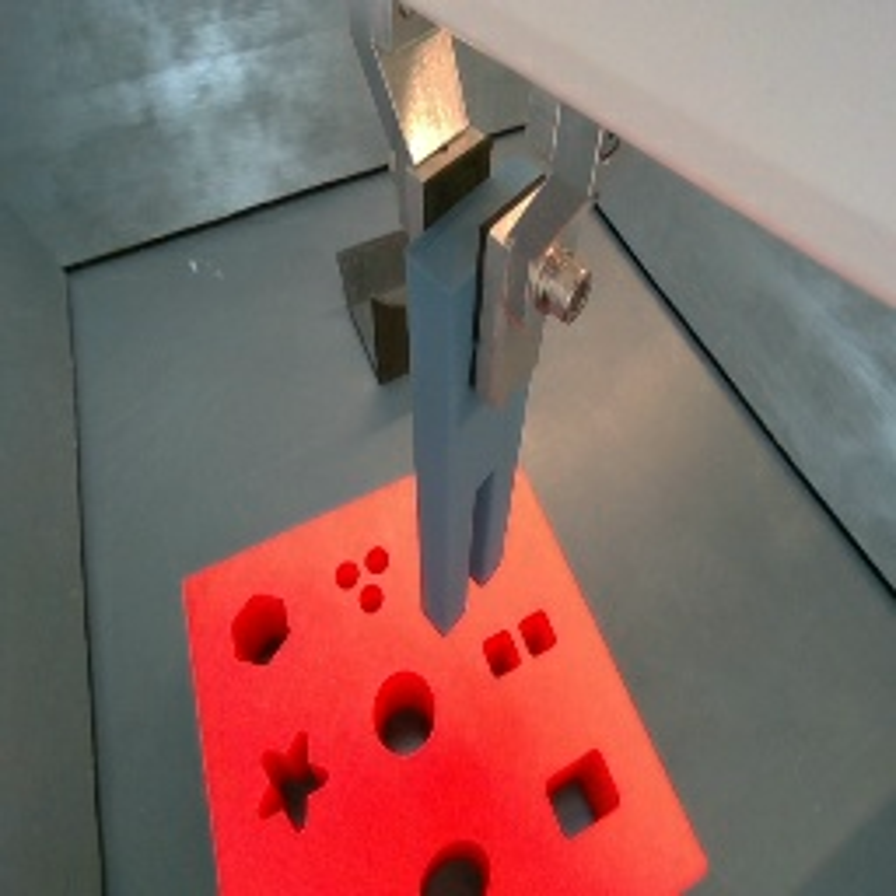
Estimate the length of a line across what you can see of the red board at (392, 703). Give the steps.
Real size ~ 23.5 cm
Endpoints: (200, 727), (617, 677)
Apparent size = sqrt((617 - 200)**2 + (727 - 677)**2) = 420 px
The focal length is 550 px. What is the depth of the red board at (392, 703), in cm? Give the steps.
Distance from the camera = focal length * real size / apparent size = 550 * 23.5 / 420 = 30.8 cm
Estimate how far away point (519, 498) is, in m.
0.371
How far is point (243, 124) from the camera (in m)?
0.560
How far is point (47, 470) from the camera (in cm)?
40.2
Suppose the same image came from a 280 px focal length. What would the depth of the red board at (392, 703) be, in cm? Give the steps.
Distance from the camera = focal length * real size / apparent size = 280 * 23.5 / 420 = 15.7 cm
